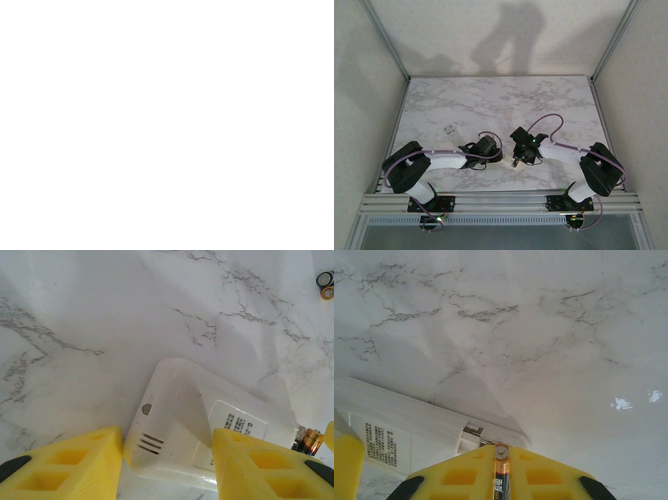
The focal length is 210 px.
**in gripper frame, up/down to the remote control located at [183, 416] (meters)? Reply in plain English.**
Moving 0.014 m up aligns it.

**State the lateral offset of the remote control located at [183, 416] with respect to the gripper tips. Use meters. Reply in plain English.**
Approximately 0.006 m to the right.

